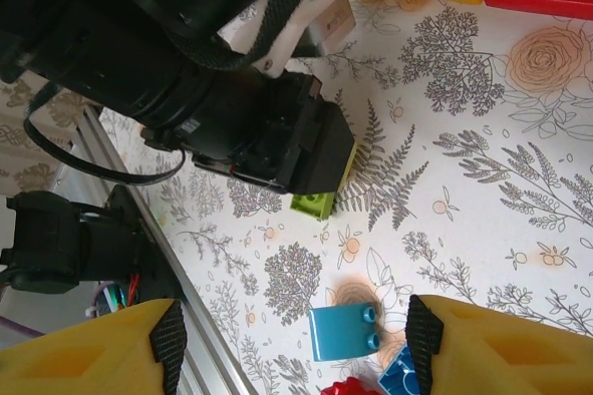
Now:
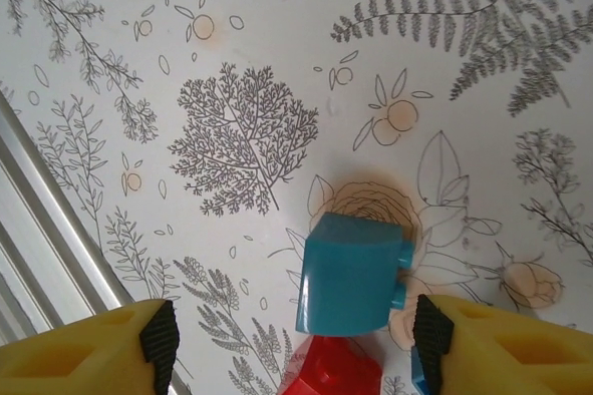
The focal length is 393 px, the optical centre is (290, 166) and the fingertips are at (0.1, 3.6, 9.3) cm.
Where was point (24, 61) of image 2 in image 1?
[204, 271]
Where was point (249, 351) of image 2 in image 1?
out of view
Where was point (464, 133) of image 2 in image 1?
[380, 245]
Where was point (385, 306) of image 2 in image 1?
[364, 341]
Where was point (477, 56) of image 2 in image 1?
[373, 209]
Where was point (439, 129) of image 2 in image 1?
[369, 247]
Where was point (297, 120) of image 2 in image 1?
[312, 262]
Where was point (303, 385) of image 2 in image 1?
out of view
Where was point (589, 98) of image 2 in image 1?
[422, 211]
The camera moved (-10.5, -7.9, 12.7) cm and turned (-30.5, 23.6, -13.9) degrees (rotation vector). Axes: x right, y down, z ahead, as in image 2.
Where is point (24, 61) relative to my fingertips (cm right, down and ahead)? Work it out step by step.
Match in image 1: (204, 271)
Lens distortion: small
Without the rotation = (204, 271) rotated by (30.5, -23.6, 13.9) degrees = (-2, 1)
Parallax in y = 1 - 61 = -60 px
Pixels from centre = 1 - 166 = -165 px
Depth = (focal length × move down - pixels from centre × move ahead) / parallax = (393 × (-7.9) - (-165) × 12.7) / (-60) = (-3104.7 - (-2095.5)) / (-60) = -1009.2 / (-60) = 16.8 cm
Right of the camera ≈ -11.6 cm
Down from the camera ≈ -4.5 cm
From the fingertips = (right, down, depth) - fingertips = (-11.6, -4.5, 16.8) - (0.1, 3.6, 9.3) = (-11.7, -8.1, 7.5) cm
Is that point where the fingertips would close? no
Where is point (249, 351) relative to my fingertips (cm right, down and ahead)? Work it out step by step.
Match in image 1: out of view, so can't triangulate
Depth ≈ 16.7 cm
Right of the camera = (x - centre x) × depth / focal length = (249 - 290) × 16.7 / 393 = -1.7 cm
Down from the camera = (y - centre y) × depth / focal length = (351 - 166) × 16.7 / 393 = 7.9 cm
From the fingertips = (right, down, depth) - fingertips = (-1.7, 7.9, 16.7) - (0.1, 3.6, 9.3) = (-1.8, 4.3, 7.4) cm
Is that point where the fingertips would close? no
